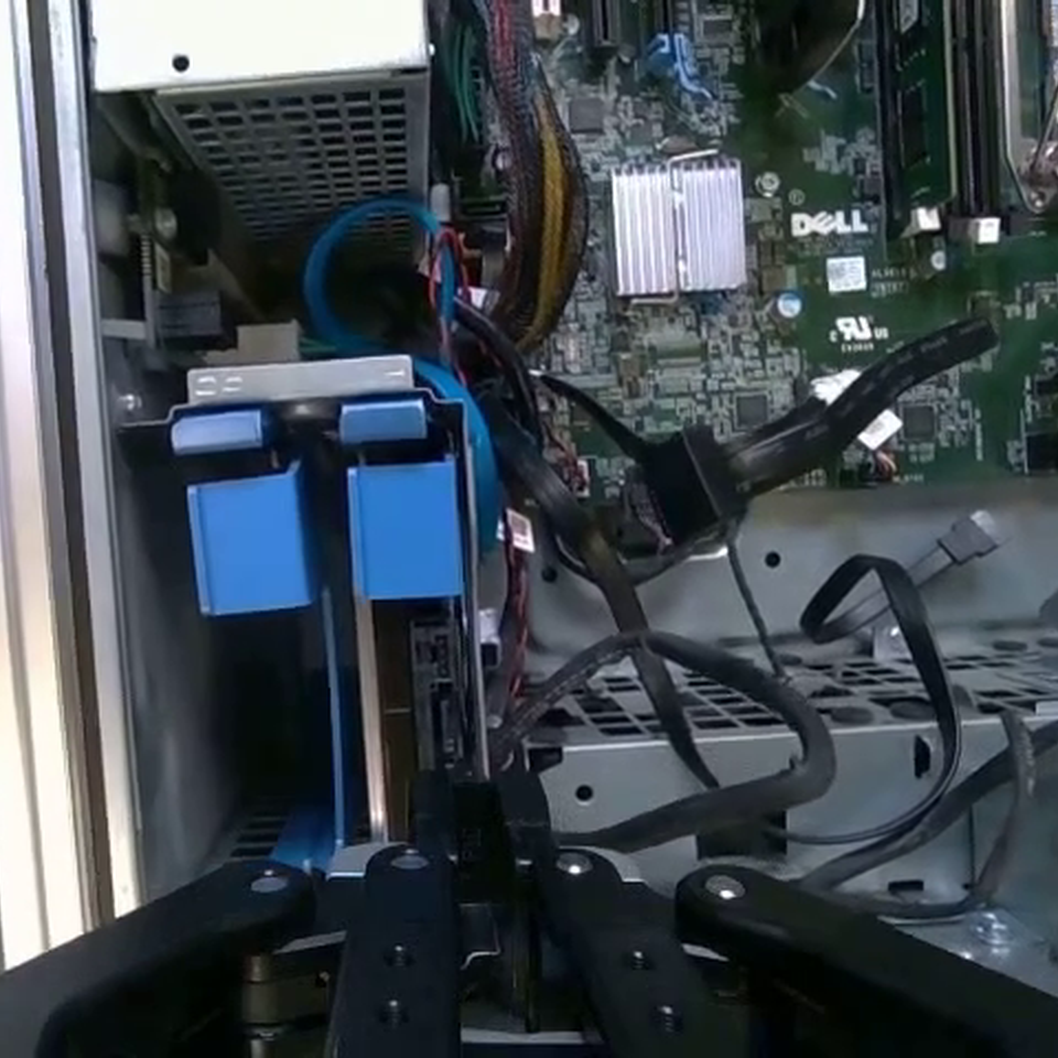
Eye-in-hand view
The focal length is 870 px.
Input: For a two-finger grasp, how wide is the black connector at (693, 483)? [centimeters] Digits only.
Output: 2.6
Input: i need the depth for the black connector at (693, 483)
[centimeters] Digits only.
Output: 29.3
